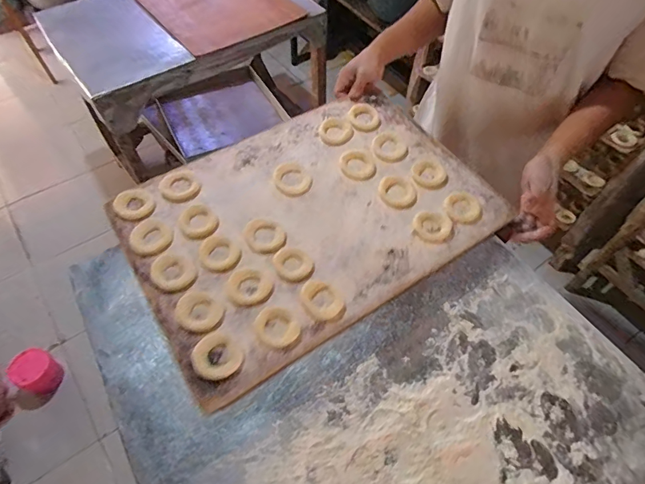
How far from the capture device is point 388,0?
2002 millimetres

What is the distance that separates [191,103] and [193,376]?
5.801 ft

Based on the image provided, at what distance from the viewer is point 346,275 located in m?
0.672

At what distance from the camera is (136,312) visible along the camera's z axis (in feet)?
2.104

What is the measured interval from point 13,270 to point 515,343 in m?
1.968

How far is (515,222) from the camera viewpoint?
76.2 centimetres

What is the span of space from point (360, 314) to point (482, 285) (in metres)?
0.200

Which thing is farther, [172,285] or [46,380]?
[46,380]

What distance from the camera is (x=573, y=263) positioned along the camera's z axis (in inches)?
67.08

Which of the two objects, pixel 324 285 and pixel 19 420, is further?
pixel 19 420

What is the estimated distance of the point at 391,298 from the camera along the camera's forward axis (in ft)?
2.161

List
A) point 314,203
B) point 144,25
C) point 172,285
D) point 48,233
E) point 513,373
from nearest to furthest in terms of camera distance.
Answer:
point 513,373, point 172,285, point 314,203, point 144,25, point 48,233

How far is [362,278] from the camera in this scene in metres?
0.671

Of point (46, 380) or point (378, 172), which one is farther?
point (46, 380)

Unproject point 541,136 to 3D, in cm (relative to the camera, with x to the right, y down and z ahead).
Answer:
(43.6, -21.0, 84.8)

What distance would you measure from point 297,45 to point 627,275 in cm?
202.5

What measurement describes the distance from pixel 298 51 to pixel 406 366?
2338mm

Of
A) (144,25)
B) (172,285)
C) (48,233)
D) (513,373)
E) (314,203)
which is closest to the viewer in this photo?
(513,373)

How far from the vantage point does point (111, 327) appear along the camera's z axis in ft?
2.058

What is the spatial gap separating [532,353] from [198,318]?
486 millimetres

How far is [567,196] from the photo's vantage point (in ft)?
5.337

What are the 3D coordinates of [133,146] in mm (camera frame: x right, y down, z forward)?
(-906, -456, 2044)

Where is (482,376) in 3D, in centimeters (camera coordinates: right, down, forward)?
(22.3, 18.8, 59.3)
